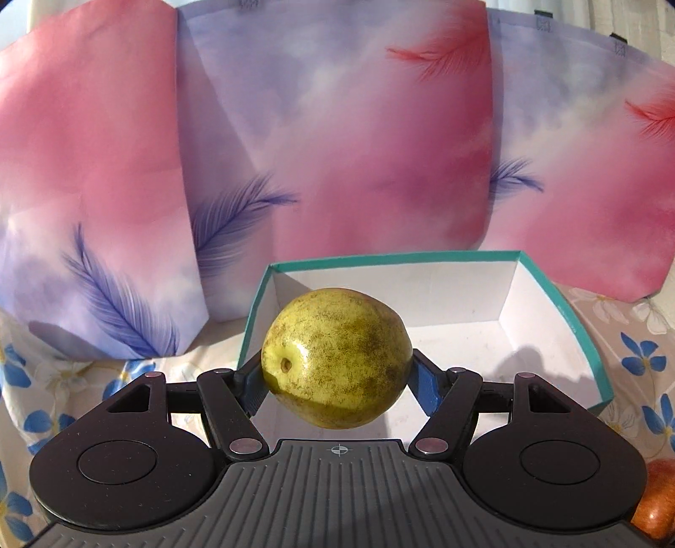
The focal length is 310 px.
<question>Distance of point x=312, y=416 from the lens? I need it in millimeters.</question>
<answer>Point x=312, y=416 lies at roughly 109mm from the camera.</answer>
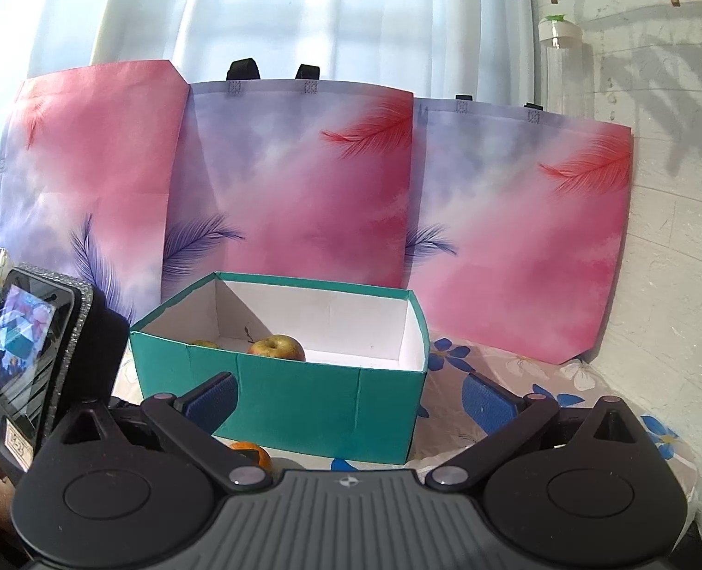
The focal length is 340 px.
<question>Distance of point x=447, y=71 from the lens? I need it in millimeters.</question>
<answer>Point x=447, y=71 lies at roughly 510mm from the camera.</answer>
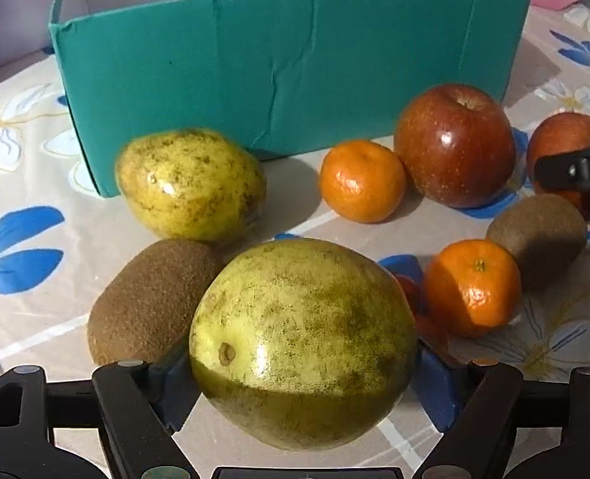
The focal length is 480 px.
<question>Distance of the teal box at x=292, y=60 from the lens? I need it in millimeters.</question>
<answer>The teal box at x=292, y=60 lies at roughly 224mm from the camera.</answer>
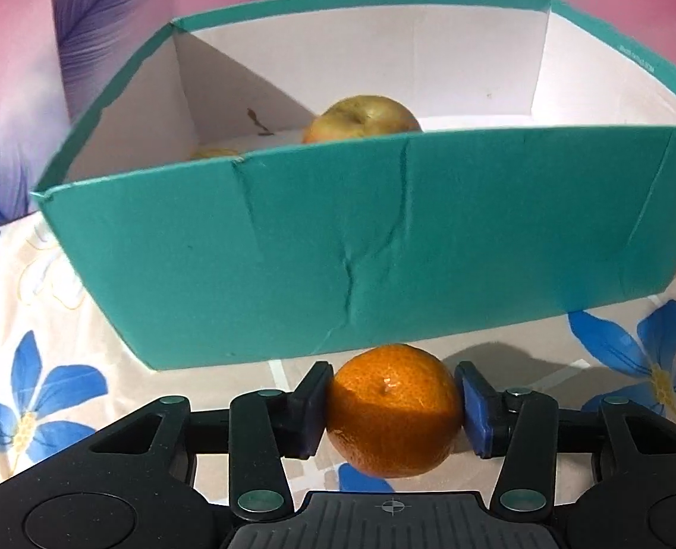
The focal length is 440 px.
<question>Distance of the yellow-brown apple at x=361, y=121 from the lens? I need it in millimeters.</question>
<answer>The yellow-brown apple at x=361, y=121 lies at roughly 230mm from the camera.</answer>
